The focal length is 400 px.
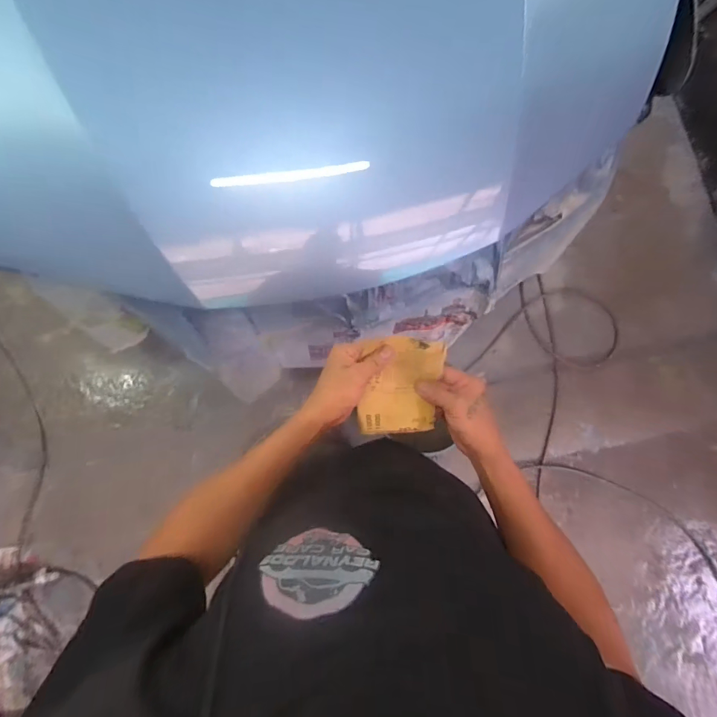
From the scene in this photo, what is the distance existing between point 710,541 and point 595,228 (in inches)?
51.55

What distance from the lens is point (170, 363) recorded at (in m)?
1.462

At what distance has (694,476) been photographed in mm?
1397

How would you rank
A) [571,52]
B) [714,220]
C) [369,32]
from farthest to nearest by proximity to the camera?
[714,220] → [369,32] → [571,52]

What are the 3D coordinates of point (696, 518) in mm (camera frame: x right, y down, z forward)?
(1185, 558, 1382)

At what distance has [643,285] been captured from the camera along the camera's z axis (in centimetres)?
168.3

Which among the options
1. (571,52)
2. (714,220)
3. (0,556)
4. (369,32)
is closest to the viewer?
(571,52)

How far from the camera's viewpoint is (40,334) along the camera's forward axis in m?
1.430

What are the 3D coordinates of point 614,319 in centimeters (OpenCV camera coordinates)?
(93.1, -14.3, 142.8)

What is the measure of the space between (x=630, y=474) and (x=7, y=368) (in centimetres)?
226.5

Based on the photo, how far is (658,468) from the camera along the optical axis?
141.6 centimetres

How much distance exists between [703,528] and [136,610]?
177.7cm

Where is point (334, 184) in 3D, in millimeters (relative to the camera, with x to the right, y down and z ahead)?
(-54, -408, 934)

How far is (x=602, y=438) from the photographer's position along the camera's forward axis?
1421mm

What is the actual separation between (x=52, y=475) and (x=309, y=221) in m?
1.240

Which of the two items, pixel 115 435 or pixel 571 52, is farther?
pixel 115 435

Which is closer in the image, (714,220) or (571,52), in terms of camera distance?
(571,52)

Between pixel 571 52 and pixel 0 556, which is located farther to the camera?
pixel 0 556

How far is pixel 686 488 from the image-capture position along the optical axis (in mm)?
1408

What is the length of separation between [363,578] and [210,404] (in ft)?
4.257

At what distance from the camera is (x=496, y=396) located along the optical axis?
4.886 ft

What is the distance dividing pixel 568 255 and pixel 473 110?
2.867 feet

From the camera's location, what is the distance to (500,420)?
4.838ft
